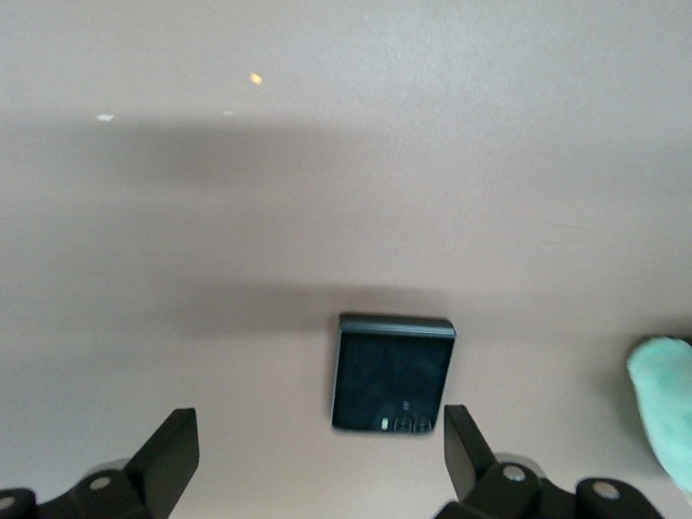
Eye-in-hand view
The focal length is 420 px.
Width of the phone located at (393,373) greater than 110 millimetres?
No.
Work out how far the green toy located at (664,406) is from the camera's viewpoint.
~24.8 centimetres.
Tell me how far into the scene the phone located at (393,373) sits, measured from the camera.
~26.3 centimetres.
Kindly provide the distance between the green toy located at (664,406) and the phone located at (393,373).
~16.2 centimetres.
